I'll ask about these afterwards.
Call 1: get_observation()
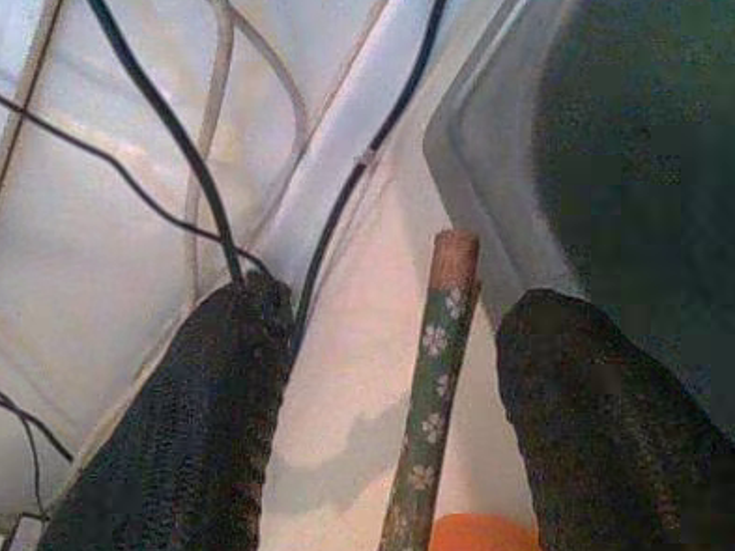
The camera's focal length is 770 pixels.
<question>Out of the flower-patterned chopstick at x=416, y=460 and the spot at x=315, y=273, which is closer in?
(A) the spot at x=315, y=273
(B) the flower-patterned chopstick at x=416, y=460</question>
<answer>(B)</answer>
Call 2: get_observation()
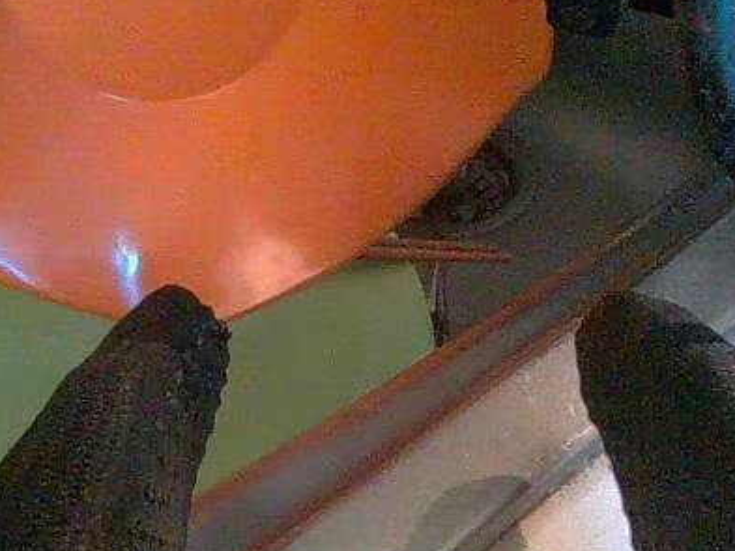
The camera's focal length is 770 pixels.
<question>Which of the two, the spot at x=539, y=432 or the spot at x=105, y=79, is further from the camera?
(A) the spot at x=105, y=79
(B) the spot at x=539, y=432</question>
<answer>(A)</answer>
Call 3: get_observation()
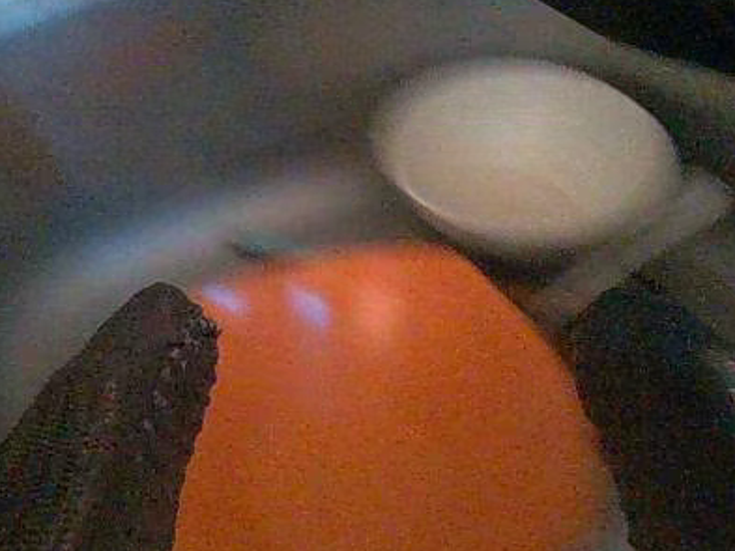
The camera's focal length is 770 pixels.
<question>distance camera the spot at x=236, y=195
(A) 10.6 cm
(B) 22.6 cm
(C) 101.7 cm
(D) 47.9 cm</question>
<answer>(D)</answer>
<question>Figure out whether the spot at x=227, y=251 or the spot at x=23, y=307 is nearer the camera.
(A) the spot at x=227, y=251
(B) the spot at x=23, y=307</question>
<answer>(B)</answer>
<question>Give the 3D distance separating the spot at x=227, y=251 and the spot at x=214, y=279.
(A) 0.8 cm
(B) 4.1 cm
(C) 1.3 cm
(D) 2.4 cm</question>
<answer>(D)</answer>
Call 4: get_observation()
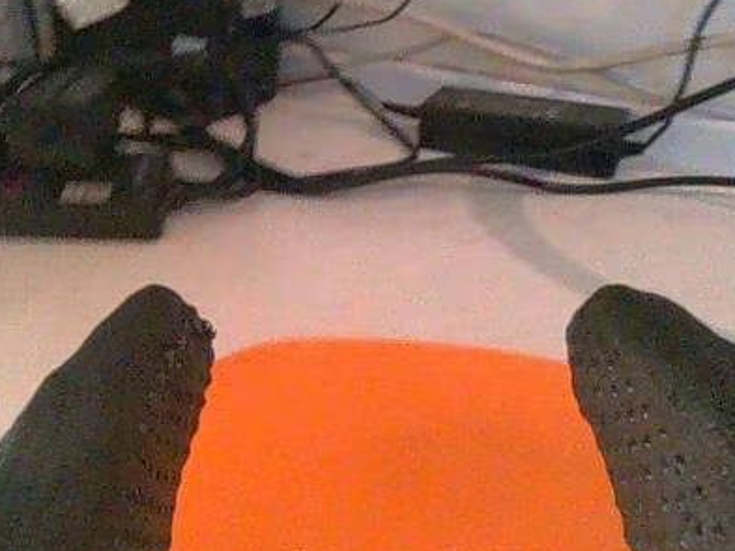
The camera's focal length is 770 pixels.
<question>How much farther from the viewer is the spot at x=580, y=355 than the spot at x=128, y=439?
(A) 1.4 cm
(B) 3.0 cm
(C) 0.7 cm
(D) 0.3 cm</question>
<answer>(B)</answer>
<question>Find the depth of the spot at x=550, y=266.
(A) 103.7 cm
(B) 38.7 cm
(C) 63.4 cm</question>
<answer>(B)</answer>
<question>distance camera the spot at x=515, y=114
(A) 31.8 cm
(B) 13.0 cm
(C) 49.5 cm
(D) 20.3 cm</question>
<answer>(C)</answer>
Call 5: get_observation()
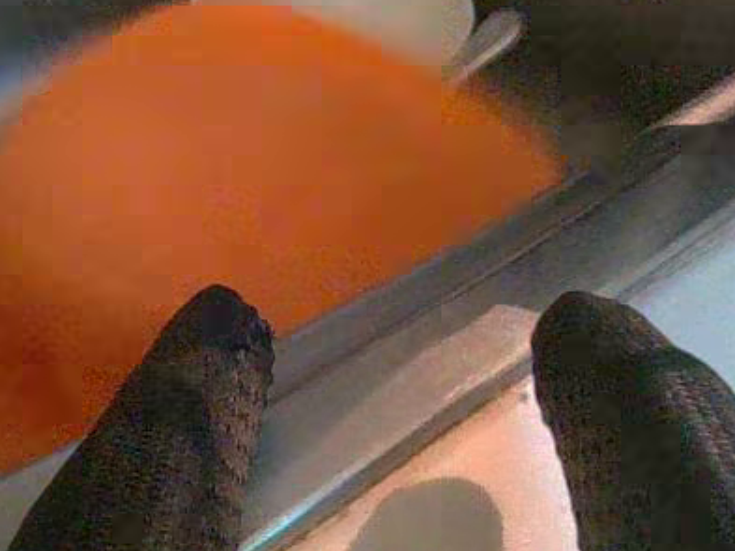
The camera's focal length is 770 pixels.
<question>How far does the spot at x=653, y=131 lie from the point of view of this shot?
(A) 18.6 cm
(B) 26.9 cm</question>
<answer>(A)</answer>
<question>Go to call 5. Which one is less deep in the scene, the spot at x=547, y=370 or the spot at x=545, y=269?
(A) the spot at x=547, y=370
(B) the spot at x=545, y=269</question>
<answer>(A)</answer>
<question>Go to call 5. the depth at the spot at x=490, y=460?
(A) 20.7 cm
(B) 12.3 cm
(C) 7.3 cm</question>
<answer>(B)</answer>
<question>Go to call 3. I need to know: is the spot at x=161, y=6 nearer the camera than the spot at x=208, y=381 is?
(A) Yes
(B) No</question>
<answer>(B)</answer>
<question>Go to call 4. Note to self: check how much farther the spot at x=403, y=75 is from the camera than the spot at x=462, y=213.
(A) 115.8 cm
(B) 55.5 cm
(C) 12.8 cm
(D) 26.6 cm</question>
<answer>(C)</answer>
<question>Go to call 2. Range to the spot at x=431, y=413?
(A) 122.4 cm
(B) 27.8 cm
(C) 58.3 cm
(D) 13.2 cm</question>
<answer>(D)</answer>
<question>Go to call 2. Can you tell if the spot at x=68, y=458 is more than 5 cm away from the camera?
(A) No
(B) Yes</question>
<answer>(B)</answer>
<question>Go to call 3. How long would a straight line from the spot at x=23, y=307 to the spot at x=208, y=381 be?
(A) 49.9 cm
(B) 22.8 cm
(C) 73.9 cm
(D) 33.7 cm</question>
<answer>(D)</answer>
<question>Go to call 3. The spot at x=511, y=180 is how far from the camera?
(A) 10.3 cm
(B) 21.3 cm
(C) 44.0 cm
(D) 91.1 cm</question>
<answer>(C)</answer>
